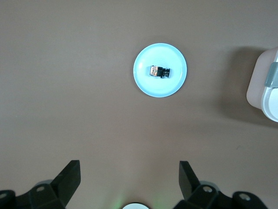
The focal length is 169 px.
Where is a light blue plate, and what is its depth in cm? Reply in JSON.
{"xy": [150, 87], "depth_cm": 61.3}
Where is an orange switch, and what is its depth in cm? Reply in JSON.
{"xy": [159, 71], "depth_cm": 57.4}
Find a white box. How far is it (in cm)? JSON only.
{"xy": [263, 93], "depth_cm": 45.5}
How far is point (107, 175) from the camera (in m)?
0.696
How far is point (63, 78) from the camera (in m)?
0.637
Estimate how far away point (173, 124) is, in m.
0.637
